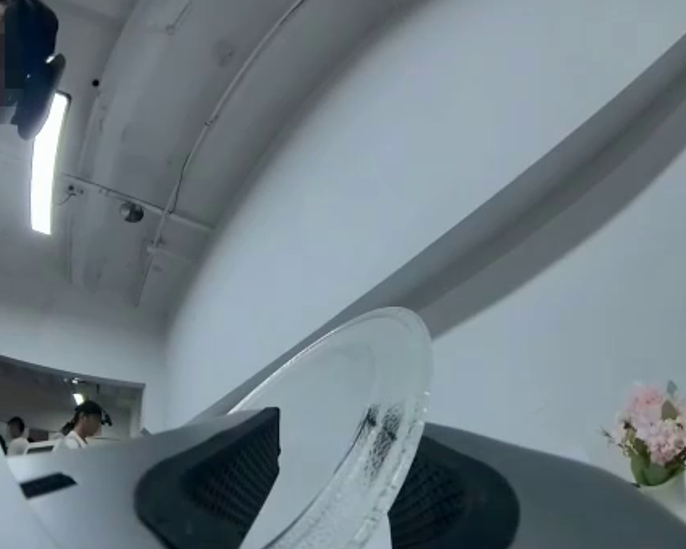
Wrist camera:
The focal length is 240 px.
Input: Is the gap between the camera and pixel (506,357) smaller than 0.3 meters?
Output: no
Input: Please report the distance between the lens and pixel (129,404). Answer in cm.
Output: It's roughly 244 centimeters from the lens.
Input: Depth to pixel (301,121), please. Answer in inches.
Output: Somewhere near 60 inches.
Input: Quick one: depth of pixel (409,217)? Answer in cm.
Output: It's roughly 66 centimeters from the lens.
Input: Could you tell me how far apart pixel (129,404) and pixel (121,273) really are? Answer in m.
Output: approx 1.86 meters
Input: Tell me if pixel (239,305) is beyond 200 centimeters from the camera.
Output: no
